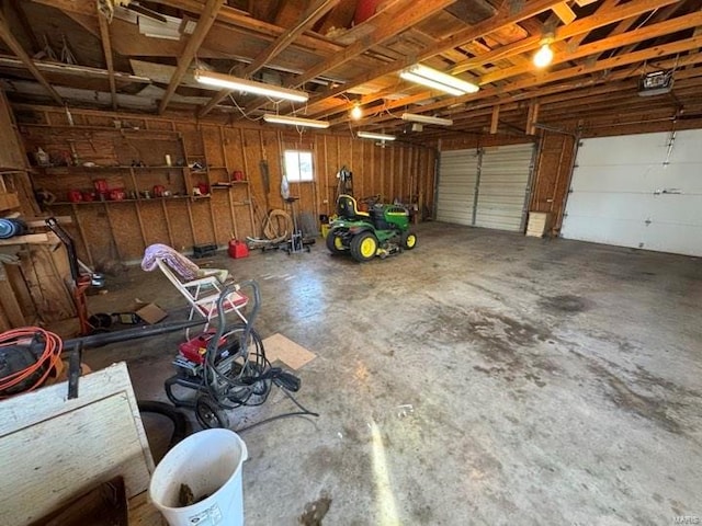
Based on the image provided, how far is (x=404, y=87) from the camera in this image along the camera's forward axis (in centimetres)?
391

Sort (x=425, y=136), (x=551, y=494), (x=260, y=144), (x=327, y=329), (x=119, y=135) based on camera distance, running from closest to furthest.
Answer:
(x=551, y=494) < (x=327, y=329) < (x=119, y=135) < (x=260, y=144) < (x=425, y=136)

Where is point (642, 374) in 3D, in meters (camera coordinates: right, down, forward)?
(2.47, 0.95, 2.37)

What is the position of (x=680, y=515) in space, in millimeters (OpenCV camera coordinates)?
(1626, 1247, 1374)

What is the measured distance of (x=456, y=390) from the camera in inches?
86.8

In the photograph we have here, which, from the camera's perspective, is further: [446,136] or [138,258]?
[446,136]

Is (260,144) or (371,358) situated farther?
(260,144)

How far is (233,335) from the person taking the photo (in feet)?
7.13

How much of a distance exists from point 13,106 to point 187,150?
2.23 m

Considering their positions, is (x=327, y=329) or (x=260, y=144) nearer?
(x=327, y=329)

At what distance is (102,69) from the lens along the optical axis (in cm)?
311

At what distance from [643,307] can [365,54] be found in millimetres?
4542

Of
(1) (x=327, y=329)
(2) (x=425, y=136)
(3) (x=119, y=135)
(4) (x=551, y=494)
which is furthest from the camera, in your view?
(2) (x=425, y=136)

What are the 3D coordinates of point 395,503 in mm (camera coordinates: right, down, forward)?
(229, 1242, 1437)

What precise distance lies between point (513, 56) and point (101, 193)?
6431 mm

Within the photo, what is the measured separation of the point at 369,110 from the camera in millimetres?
5199

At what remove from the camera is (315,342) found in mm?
2846

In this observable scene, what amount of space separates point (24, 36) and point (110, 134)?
2528 millimetres

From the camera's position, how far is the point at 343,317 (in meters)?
3.36

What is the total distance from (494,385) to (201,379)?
2.22 meters

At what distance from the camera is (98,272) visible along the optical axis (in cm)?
481

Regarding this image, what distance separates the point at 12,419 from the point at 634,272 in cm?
725

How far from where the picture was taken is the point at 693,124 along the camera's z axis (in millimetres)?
5418
